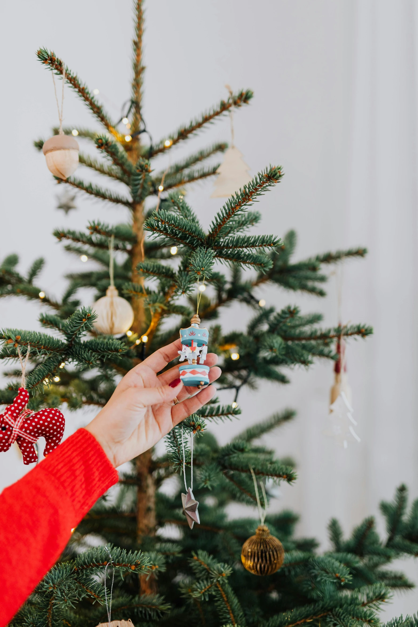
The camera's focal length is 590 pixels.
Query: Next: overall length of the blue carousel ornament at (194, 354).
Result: 71 millimetres
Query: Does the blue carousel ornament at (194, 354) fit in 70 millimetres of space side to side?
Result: yep
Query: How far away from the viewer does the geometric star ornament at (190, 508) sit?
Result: 606 millimetres
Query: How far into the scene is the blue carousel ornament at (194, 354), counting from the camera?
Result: 578 millimetres
